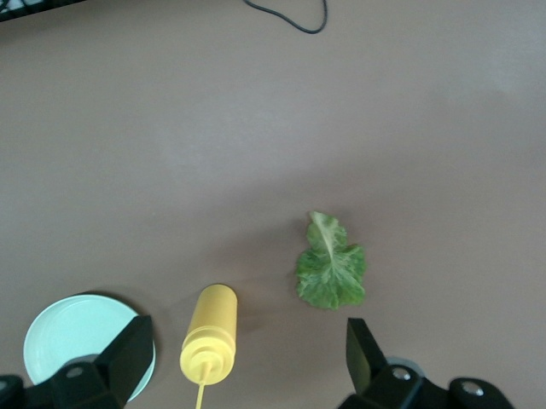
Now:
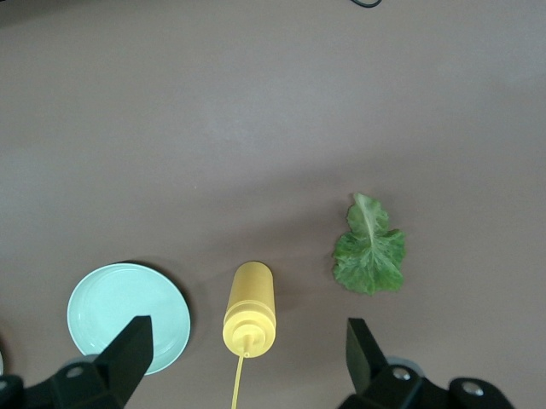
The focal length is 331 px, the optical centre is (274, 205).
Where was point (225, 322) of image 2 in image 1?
[183, 350]
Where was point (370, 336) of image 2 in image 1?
on the gripper
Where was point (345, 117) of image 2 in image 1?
[298, 137]
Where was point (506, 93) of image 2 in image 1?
[447, 109]
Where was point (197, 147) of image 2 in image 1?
[153, 174]
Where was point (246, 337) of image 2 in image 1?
[204, 365]
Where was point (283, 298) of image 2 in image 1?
[249, 319]
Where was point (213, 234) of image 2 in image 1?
[174, 259]
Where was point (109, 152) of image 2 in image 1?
[63, 183]
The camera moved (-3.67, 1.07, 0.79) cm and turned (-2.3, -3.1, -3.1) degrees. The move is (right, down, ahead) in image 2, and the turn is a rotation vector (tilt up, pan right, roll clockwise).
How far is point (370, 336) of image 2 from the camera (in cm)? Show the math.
In image 1: it moves with the camera, so can't triangulate
Estimated depth ~ 12.9 cm
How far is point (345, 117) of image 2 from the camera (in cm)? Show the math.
In image 1: (298, 137)
Lens distortion: small
With the camera's turn undone = (298, 137) rotated by (2.3, 3.1, 3.1) degrees = (320, 125)
Shift in x = 320 - 345 = -25 px
Pixels from centre = 320 - 274 = 46 px
Depth = (focal length * move right - pixels from centre * move ahead) / shift = (331 * (-3.67) - 46 * 0.79) / (-25) = (-1214.77 - 36.34) / (-25) = -1251.11 / (-25) = 50.0 cm
